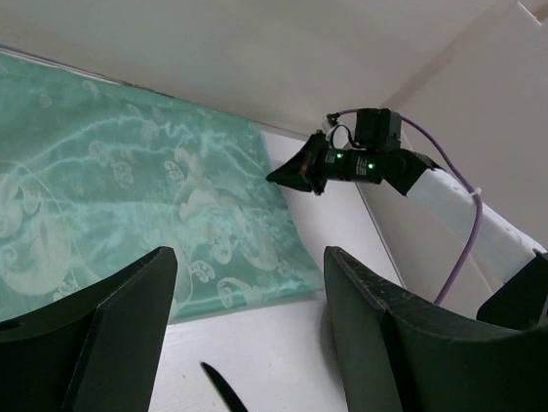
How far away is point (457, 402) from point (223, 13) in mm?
649

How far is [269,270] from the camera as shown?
1.992 ft

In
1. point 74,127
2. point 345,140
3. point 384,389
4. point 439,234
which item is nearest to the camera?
point 384,389

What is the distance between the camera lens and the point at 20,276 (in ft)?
1.26

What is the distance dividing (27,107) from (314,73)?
0.53m

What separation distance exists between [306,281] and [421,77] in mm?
595

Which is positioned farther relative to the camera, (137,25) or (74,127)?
(137,25)

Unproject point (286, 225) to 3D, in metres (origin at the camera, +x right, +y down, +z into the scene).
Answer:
(0.022, 0.035, 0.705)

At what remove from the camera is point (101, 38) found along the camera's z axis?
1.853ft

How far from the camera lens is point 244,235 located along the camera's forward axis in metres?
0.62

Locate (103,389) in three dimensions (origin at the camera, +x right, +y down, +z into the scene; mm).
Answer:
(-37, 40, 81)

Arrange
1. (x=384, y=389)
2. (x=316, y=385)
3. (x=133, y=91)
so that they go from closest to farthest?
(x=384, y=389) → (x=316, y=385) → (x=133, y=91)

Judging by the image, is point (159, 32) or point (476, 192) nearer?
point (476, 192)

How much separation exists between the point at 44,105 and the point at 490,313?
63.5cm

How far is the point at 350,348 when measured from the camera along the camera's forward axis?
0.339ft

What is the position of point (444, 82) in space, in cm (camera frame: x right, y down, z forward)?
(39.4, -28.5, 89.4)

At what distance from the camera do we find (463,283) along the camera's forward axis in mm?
831

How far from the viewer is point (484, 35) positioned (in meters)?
0.83

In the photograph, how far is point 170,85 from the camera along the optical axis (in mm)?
685

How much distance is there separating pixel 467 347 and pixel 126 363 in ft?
0.26

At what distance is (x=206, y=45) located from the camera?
642 mm

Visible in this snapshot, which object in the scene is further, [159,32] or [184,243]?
[159,32]

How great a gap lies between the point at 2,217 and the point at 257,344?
0.35 meters
